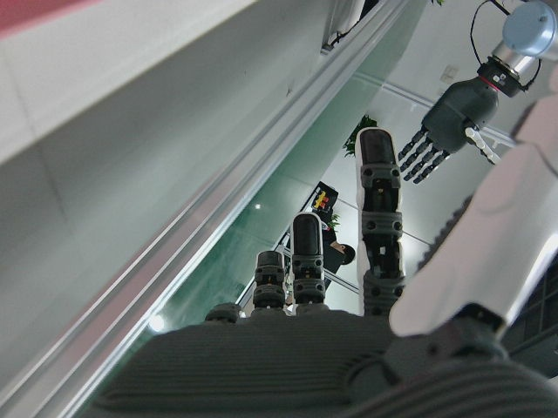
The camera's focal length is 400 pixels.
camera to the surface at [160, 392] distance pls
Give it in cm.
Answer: It's roughly 8.4 centimeters from the lens.
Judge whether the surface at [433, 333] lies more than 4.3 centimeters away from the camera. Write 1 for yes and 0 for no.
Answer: 1
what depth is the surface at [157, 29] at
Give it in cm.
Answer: Estimated at 48.5 centimeters.
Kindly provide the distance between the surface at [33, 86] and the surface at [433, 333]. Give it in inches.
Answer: Best guess: 16.2 inches.
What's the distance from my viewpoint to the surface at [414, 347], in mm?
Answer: It's 84 millimeters away.
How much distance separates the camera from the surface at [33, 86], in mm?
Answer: About 370 millimeters.
